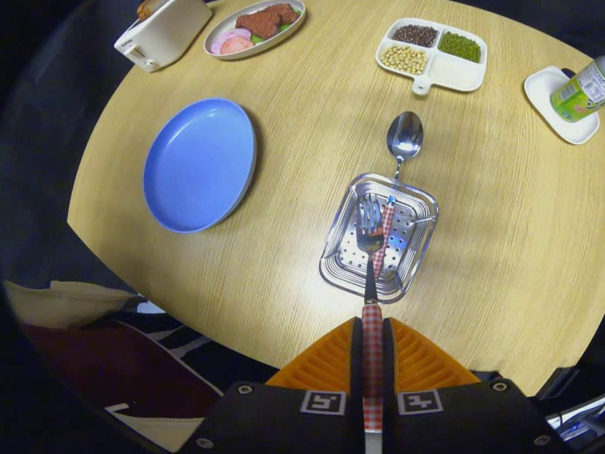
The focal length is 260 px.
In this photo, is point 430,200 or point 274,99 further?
point 274,99

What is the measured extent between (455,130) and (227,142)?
11.73 inches

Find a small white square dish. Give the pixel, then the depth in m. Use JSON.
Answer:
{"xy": [579, 131], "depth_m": 0.196}

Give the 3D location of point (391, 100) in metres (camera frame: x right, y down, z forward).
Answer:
(0.104, -0.186, 0.289)

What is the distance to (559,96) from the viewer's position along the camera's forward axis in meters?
0.19

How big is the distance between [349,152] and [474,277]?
0.745 ft

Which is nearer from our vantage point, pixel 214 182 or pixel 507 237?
pixel 507 237

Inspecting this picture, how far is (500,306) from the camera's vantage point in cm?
23.9

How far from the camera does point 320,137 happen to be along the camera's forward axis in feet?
1.02

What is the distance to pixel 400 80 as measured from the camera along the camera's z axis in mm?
285

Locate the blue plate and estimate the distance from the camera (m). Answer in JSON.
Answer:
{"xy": [199, 164], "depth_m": 0.350}

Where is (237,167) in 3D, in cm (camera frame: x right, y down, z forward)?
(-8.7, -8.4, 32.9)

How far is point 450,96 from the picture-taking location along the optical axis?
0.27 metres

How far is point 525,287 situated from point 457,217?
141mm

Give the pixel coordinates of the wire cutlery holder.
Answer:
(379, 235)

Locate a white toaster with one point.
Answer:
(164,30)

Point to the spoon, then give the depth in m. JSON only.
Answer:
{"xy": [404, 142], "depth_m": 0.230}

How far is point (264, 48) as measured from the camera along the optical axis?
333 mm

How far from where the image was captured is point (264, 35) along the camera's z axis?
0.33m

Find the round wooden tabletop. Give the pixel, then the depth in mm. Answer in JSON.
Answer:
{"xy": [512, 235], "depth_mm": 239}

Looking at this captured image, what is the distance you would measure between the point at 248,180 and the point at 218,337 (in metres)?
0.25

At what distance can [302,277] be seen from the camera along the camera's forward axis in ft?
1.02
